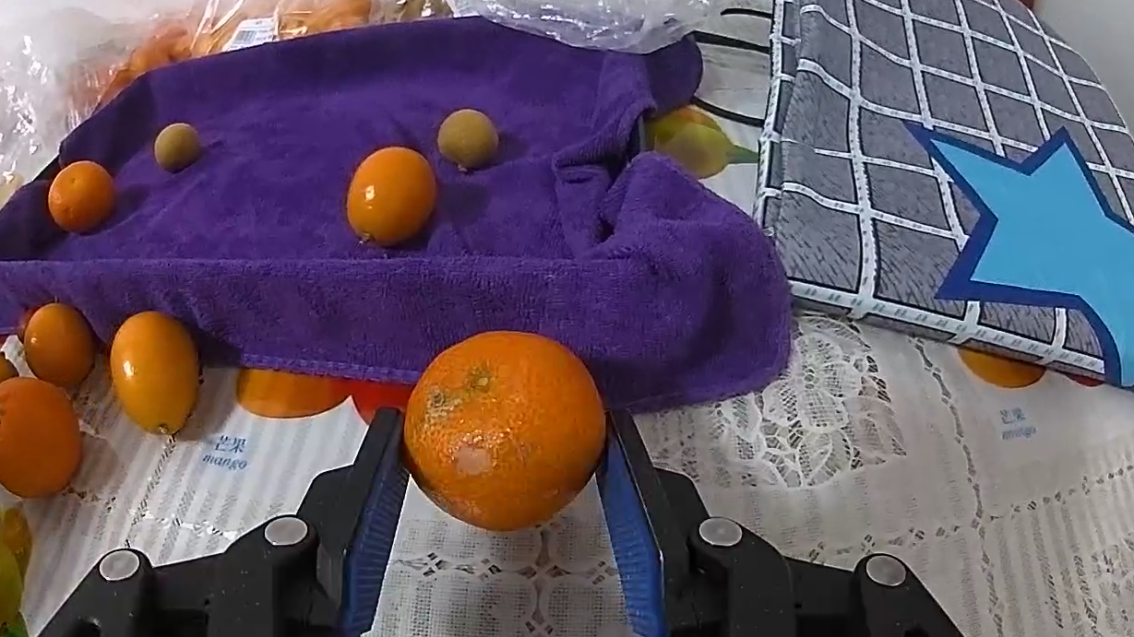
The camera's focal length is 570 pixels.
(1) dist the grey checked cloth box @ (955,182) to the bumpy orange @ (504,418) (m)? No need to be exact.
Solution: Around 0.21 m.
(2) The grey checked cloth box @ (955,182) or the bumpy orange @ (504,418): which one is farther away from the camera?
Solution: I'd go with the grey checked cloth box.
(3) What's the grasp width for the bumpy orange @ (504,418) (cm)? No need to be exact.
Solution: Best guess: 4 cm.
